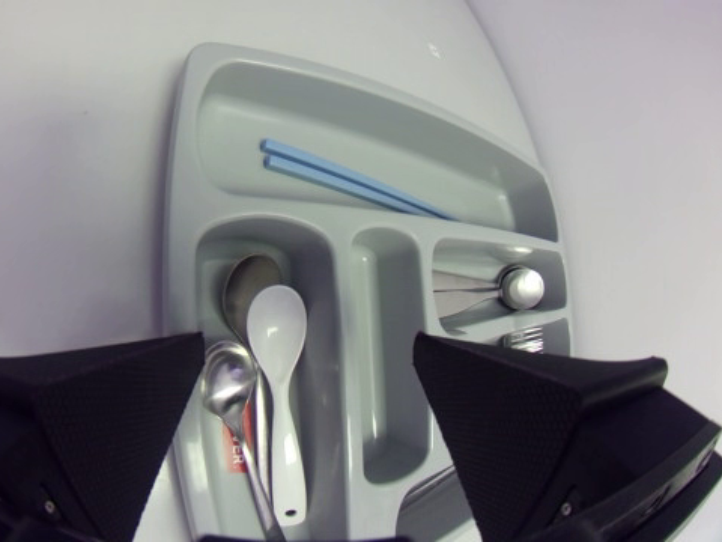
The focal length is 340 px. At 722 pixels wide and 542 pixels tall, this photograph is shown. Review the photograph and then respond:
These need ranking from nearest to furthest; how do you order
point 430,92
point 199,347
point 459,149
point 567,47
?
point 199,347 → point 459,149 → point 430,92 → point 567,47

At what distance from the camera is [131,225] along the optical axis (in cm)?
12.4

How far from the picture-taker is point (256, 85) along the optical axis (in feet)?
0.497

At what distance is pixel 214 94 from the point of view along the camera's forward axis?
144 millimetres

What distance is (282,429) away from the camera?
152 millimetres

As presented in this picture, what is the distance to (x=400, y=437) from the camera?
17.1 cm

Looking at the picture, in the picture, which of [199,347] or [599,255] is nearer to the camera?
[199,347]

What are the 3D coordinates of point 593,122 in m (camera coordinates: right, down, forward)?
(0.398, -0.234, 0.434)

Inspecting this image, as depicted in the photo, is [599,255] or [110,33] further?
[599,255]

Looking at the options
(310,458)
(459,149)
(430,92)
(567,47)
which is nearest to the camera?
(310,458)

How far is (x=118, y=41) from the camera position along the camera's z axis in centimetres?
12.1

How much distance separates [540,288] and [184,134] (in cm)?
34.0

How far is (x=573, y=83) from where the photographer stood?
1.445 feet

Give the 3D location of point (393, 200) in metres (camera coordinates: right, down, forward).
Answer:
(0.022, -0.047, 0.229)

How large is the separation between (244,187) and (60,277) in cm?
10.0

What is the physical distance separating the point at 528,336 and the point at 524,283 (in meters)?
0.051

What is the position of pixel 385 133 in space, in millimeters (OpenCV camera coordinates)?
(19, -93, 220)

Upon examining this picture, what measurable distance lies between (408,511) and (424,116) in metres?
0.262

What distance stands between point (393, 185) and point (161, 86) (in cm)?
16.4

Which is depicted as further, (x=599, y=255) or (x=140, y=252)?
(x=599, y=255)

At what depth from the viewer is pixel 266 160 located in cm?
17.0

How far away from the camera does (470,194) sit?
0.309 m

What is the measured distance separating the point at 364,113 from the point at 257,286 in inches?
4.95
